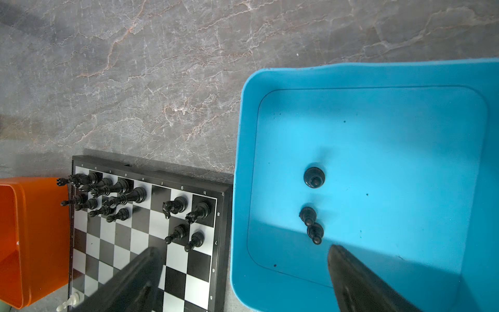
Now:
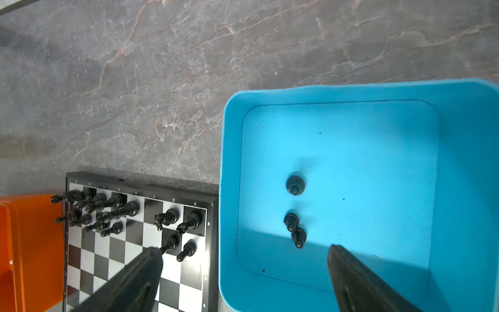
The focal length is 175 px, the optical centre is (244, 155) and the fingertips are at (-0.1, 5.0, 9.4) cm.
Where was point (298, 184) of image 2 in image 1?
[319, 176]
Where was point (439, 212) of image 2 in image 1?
[479, 212]
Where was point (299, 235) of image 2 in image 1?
[316, 231]
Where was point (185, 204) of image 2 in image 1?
[195, 193]
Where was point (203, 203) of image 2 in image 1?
[213, 193]
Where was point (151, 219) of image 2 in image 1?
[158, 206]
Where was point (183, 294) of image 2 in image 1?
[189, 285]
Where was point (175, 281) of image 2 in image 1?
[182, 271]
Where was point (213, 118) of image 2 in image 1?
[226, 102]
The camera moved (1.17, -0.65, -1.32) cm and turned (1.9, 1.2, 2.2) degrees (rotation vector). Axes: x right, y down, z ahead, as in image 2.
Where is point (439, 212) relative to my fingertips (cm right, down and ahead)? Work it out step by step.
In image 1: (479, 212)
Lens distortion: small
Corrected for the turn = (479, 212) rotated by (-1.9, -1.2, -2.2) degrees = (473, 208)
Shift in x = 473 − 439 = 34 px
Pixels from centre = 473 − 244 = 229 px
Depth = (focal length × move right − pixels from centre × move ahead) ÷ shift = (175 × 1.17 − 229 × (-1.32)) ÷ 34 = (204.75 − (-302.28)) ÷ 34 = 507.03 ÷ 34 = 14.9 cm
Right of the camera ≈ 16.7 cm
Down from the camera ≈ 4.5 cm
Offset = (right, down, depth) − fingertips = (16.7, 4.5, 14.9) − (-0.1, 5.0, 9.4) = (16.8, -0.5, 5.5) cm
If I closed now, would that point be between the fingertips? no
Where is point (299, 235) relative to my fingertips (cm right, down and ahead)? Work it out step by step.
In image 1: (316, 231)
Lens distortion: small
Corrected for the turn = (316, 231) rotated by (-1.9, -1.2, -2.2) degrees = (316, 235)
Shift in x = 316 − 299 = 17 px
Pixels from centre = 316 − 244 = 72 px
Depth = (focal length × move right − pixels from centre × move ahead) ÷ shift = (175 × 1.17 − 72 × (-1.32)) ÷ 17 = (204.75 − (-95.04)) ÷ 17 = 299.79 ÷ 17 = 17.6 cm
Right of the camera ≈ 5.6 cm
Down from the camera ≈ 7.6 cm
Offset = (right, down, depth) − fingertips = (5.6, 7.6, 17.6) − (-0.1, 5.0, 9.4) = (5.7, 2.6, 8.2) cm
If I closed now, would that point be between the fingertips? no
